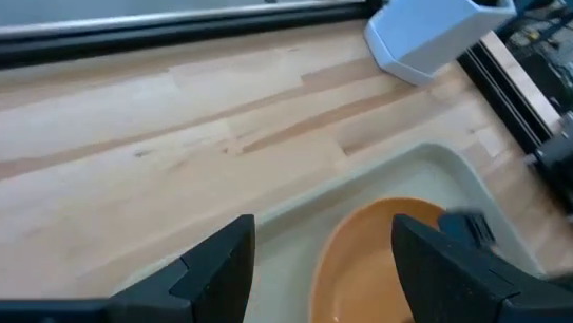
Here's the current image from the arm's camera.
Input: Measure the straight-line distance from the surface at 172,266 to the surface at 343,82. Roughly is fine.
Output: Roughly 16 in
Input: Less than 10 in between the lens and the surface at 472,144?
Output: Nope
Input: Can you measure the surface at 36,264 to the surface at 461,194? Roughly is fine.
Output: Roughly 18 in
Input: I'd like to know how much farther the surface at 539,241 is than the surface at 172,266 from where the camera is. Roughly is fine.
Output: Roughly 15 in
